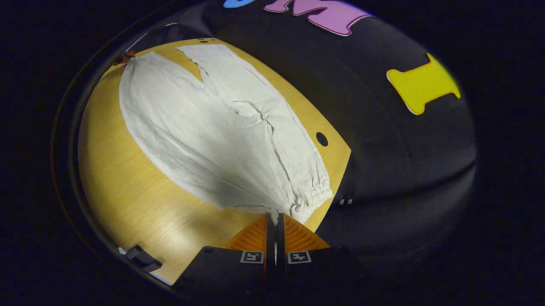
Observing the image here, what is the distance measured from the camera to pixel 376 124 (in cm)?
32.3

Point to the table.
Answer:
[141, 204]

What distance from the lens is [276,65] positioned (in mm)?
421

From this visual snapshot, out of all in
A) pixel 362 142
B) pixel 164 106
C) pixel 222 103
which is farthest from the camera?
pixel 362 142

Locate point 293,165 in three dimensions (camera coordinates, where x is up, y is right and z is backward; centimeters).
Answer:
(-2.0, 4.1, -27.7)

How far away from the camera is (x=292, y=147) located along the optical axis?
304 millimetres

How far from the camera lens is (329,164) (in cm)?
38.0

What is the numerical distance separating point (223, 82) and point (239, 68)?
0.473 ft

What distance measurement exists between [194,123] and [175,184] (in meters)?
0.120

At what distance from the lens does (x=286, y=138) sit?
1.005 feet

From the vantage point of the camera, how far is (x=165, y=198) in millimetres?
139

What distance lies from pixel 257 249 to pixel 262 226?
0.039 m

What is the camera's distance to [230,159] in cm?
21.2

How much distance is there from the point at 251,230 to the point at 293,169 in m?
0.183

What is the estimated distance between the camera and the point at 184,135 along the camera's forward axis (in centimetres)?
18.3

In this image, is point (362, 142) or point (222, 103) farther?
point (362, 142)

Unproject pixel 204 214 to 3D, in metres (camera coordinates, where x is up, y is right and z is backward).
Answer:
(-0.094, -0.099, -0.161)
